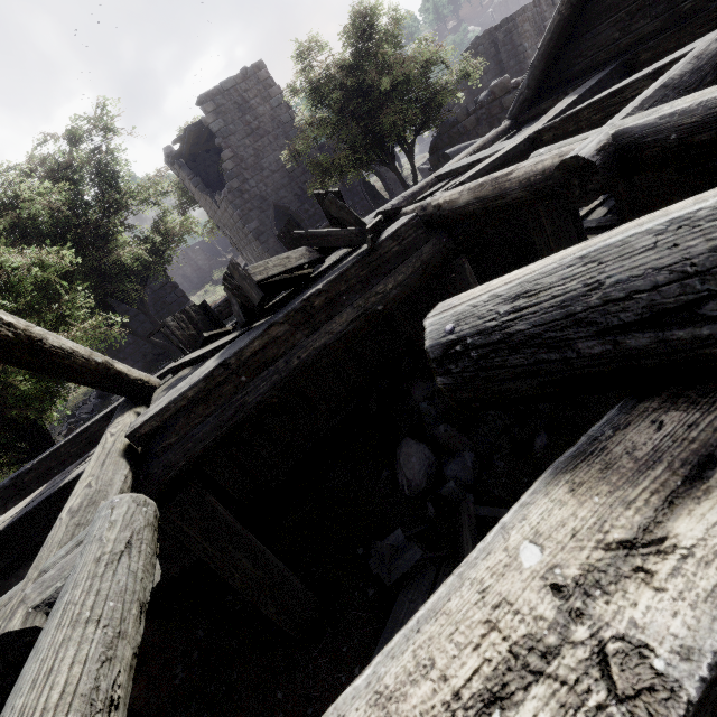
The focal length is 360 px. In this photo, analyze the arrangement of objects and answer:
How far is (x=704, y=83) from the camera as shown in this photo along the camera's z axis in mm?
3027

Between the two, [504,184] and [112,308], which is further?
[112,308]

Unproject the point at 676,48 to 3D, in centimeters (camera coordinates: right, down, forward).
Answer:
(465, -454, 525)

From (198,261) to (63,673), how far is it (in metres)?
55.0

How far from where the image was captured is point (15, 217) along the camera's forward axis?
8.56 metres

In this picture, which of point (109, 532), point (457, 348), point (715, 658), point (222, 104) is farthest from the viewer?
point (222, 104)

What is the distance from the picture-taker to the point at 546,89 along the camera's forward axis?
7.07 metres

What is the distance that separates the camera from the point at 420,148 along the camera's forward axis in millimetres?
72375

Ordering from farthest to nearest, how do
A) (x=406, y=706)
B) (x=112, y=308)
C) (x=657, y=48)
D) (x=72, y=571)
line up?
(x=112, y=308) → (x=657, y=48) → (x=72, y=571) → (x=406, y=706)

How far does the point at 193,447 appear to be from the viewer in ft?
12.9

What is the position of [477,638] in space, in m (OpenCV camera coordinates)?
(0.23, 0.54, 0.69)

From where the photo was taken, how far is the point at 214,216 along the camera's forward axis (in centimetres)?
2261

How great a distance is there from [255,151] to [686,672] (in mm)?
22283

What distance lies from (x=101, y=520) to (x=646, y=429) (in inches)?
109

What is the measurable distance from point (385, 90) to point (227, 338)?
12.3m

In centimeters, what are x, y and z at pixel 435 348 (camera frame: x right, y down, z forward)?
(25, -3, 118)

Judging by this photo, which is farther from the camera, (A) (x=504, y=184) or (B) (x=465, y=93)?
(B) (x=465, y=93)

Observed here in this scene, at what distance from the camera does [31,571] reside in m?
2.14

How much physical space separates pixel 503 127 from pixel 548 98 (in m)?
0.89

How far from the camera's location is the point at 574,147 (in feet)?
9.80

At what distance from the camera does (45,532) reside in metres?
3.58

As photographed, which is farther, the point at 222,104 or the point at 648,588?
the point at 222,104

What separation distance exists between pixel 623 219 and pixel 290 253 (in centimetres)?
729
